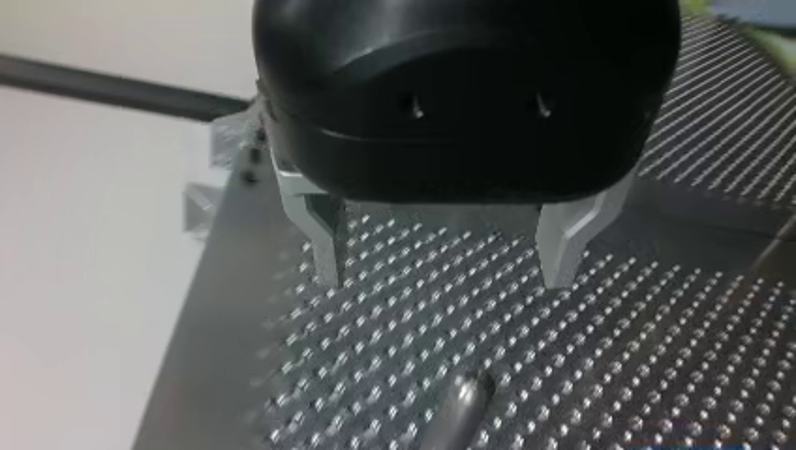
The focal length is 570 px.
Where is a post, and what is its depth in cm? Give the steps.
Position in the image: (460, 405)
Edges: (441, 404), (479, 424)
Size in pixels = √((479 − 441)² + (424 − 404)²) = 43 px
Physical size ≈ 1.1 cm
Distance from the camera = focal length × physical size / size in pixels = 570 × 1.1 / 43 = 14.6 cm
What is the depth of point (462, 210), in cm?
46.3
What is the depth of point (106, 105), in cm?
50.4
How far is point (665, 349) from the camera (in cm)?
39.6
